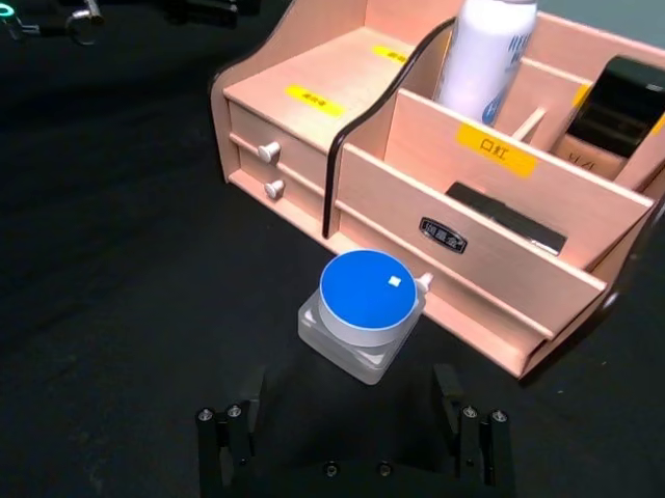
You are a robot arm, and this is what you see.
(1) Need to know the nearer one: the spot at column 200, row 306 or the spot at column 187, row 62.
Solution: the spot at column 200, row 306
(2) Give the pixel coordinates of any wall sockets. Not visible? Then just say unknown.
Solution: unknown
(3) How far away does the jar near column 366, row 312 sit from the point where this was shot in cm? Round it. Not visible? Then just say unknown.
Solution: 22 centimeters
